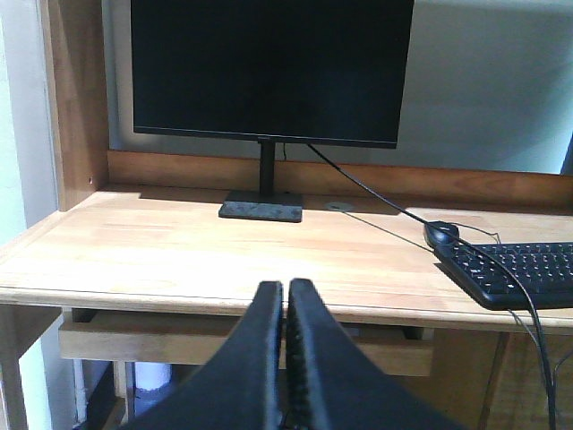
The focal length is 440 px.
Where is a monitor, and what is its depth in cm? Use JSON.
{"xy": [269, 67], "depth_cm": 86.6}
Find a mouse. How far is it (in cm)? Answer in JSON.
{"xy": [440, 235], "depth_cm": 81.9}
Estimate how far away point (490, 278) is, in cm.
65.9
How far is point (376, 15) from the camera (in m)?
0.832
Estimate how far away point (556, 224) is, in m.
0.995
